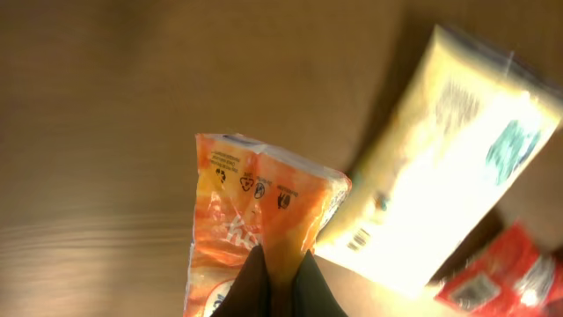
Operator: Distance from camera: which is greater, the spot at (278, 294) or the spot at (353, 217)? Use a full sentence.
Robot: Of the pair the spot at (278, 294) and the spot at (353, 217), the one farther out is the spot at (353, 217).
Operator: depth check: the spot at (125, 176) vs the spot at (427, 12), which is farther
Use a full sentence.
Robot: In terms of distance to the camera, between the spot at (125, 176) and the spot at (427, 12) the larger belongs to the spot at (125, 176).
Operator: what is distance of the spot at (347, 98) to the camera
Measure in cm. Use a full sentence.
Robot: The spot at (347, 98) lies at roughly 24.9 centimetres from the camera.
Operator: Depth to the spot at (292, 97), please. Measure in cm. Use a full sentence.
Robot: The camera is separated from the spot at (292, 97) by 25.0 centimetres.
